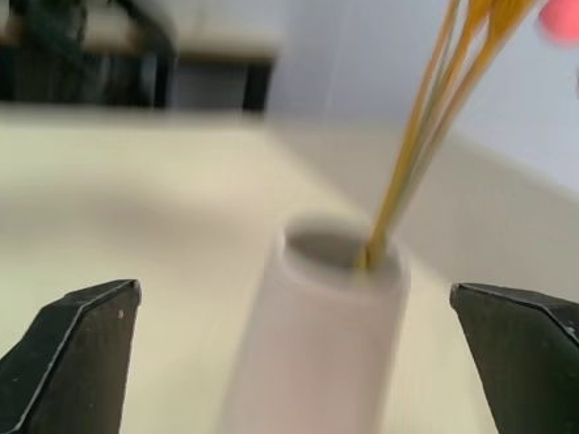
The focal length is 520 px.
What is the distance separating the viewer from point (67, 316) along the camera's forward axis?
71mm

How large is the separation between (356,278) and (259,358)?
0.054 meters

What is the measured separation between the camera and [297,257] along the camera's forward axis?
9.00 inches

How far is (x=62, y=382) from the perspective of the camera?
0.204ft

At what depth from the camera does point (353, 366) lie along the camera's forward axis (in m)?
0.203

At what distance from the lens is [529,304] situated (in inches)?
3.18

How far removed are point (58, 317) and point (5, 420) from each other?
1.9 cm

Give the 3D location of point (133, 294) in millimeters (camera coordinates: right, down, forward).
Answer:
(-30, 15, 97)

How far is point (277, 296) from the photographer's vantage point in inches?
8.16

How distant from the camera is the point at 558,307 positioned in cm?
7.7

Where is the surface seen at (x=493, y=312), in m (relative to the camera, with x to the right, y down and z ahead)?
(0.035, 0.017, 0.091)

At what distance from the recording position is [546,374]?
7.5cm

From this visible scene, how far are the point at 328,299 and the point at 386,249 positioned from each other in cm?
4.1

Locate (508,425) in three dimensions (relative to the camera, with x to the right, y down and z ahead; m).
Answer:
(0.036, 0.034, 0.084)

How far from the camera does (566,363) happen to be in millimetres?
71
